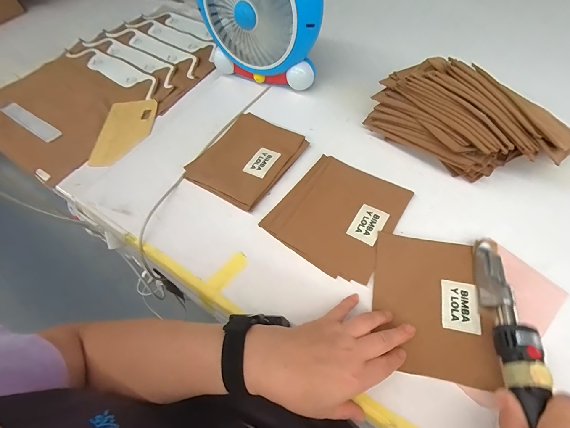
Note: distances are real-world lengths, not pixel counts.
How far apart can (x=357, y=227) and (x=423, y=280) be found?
0.108 m

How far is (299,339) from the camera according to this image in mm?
280

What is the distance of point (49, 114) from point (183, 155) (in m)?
0.446

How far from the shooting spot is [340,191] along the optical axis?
444 millimetres

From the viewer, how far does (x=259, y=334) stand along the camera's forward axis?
27.8cm

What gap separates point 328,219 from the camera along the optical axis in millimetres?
419

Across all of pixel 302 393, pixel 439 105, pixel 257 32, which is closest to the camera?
pixel 302 393

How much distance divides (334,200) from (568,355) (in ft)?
1.050

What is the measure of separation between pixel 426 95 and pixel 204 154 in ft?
1.191

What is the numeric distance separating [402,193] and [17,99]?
0.907 metres

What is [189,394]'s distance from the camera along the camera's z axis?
0.277 metres

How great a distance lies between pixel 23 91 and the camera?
2.296 ft

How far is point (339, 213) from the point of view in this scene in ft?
1.388

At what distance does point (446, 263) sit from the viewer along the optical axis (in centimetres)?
37.4

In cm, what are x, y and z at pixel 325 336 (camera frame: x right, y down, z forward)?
(4.1, 12.4, 28.9)

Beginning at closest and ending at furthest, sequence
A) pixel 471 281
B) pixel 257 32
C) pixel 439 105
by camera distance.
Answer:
pixel 471 281 < pixel 439 105 < pixel 257 32

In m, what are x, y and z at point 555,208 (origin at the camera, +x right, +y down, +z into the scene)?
(0.385, -0.008, 0.405)

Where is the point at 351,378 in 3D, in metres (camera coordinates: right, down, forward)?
(0.061, 0.152, 0.263)

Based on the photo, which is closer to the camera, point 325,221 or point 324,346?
point 324,346

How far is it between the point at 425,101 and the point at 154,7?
90.4cm

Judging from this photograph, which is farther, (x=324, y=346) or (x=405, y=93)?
(x=405, y=93)

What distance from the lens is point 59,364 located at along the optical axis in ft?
0.821

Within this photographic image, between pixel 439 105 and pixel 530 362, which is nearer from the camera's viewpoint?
pixel 530 362
